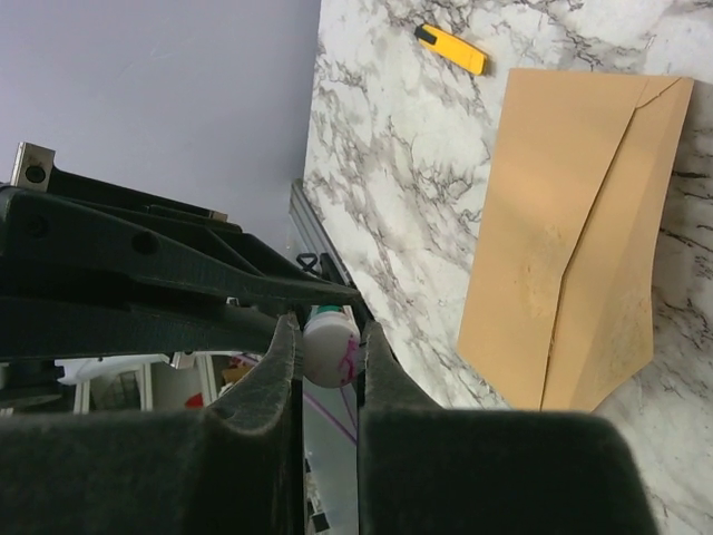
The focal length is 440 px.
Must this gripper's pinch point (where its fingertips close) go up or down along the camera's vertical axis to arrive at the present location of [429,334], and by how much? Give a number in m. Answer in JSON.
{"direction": "down", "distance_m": 0.041}

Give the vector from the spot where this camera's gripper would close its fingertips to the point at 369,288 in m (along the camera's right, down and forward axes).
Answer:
(0.017, 0.002, 0.382)

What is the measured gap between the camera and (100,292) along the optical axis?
0.163 metres

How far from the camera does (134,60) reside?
22.89 inches

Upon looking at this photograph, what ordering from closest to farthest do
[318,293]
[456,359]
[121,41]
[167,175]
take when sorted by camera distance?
[318,293] → [456,359] → [121,41] → [167,175]

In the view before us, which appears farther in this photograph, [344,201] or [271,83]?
[271,83]

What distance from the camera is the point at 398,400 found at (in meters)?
0.079

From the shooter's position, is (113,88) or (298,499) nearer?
(298,499)

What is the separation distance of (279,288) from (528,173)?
187mm

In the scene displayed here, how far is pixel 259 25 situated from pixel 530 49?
18.55 inches

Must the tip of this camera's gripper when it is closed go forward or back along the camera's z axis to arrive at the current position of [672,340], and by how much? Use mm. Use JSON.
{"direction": "forward", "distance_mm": 59}

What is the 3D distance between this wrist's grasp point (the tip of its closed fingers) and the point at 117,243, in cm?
8.4

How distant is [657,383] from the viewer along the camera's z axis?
0.216 metres

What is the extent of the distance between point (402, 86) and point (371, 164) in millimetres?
101

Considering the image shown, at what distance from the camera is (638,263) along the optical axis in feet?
0.670

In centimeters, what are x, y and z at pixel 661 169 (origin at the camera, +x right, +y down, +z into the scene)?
(13.4, -4.5, 19.2)

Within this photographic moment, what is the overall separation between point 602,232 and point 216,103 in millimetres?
593

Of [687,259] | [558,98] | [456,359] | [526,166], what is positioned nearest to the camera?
[687,259]

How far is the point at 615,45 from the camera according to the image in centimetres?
21.7

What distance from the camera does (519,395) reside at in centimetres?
30.4

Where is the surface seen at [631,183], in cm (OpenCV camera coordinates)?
(13.6, -4.4, 21.7)

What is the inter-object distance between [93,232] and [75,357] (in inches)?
1.75

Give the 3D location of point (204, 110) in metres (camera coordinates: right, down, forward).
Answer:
(-0.235, -0.241, 0.656)

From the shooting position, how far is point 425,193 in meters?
0.395

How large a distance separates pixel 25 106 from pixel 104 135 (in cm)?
9.4

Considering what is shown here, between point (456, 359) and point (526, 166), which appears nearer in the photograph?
point (526, 166)

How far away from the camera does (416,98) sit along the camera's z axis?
0.390 metres
